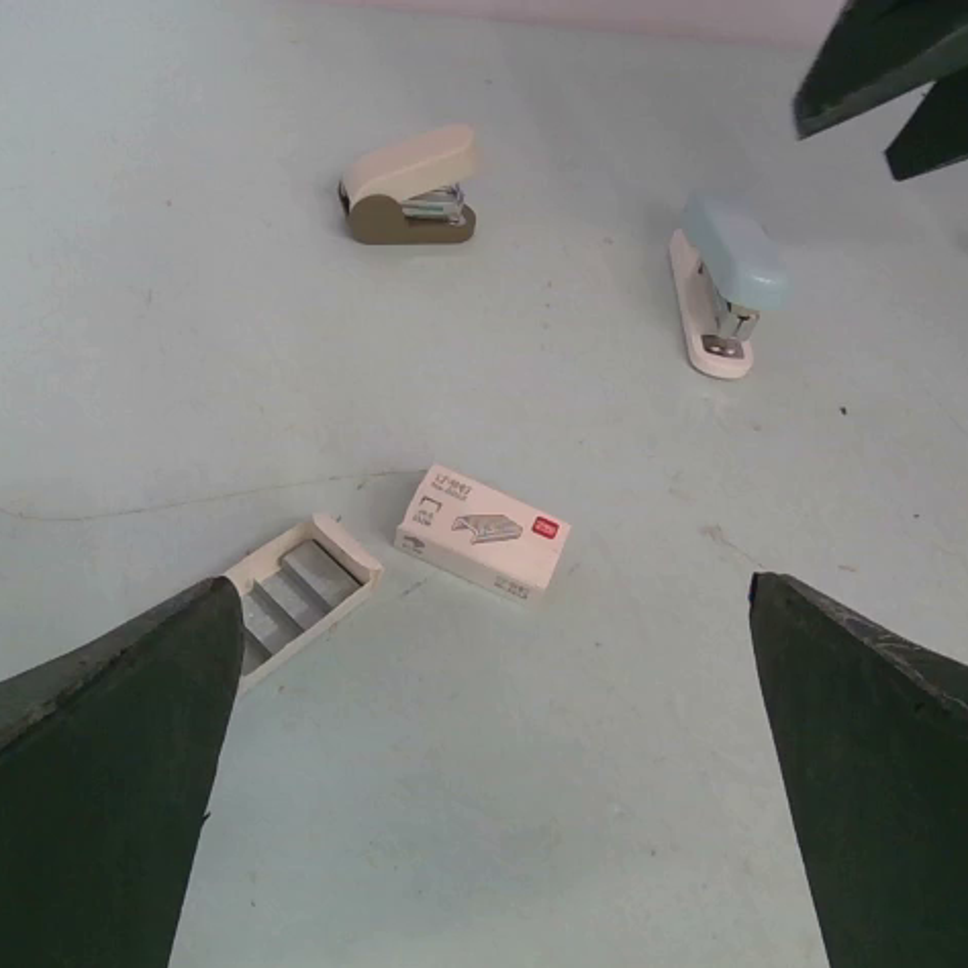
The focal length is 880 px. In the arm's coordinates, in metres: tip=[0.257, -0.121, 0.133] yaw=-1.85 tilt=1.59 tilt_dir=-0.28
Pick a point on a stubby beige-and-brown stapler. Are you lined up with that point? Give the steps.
Stubby beige-and-brown stapler: at (401, 195)
Where the gripper would land, going straight down: (403, 851)
Gap right in the image ≈ -0.025 m
Gap up in the image ≈ 0.282 m
Image right, in the arm's axes = (cos(yaw), sin(yaw)) = (cos(-1.85), sin(-1.85)) = (-0.276, -0.961)
Image up, in the arm's axes = (-sin(yaw), cos(yaw)) = (0.961, -0.276)
Move = gap right × image right + gap up × image up = -0.025 × (-0.276, -0.961) + 0.282 × (0.961, -0.276) = (0.278, -0.054) m
Goal = tip + move = (0.257, -0.121) + (0.278, -0.054) = (0.535, -0.175) m
Length of the move = √(0.278² + (-0.054)²) = 0.283 m
Lined up (within 0.02 m)? 0.283 ≥ 0.02, so no
